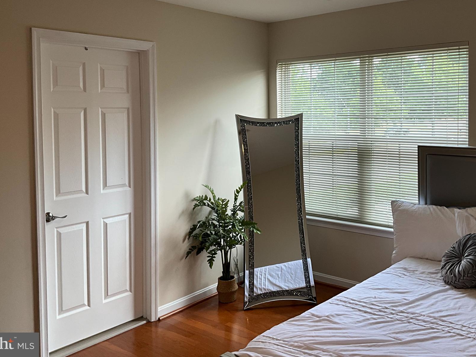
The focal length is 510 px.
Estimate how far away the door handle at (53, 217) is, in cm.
335.5
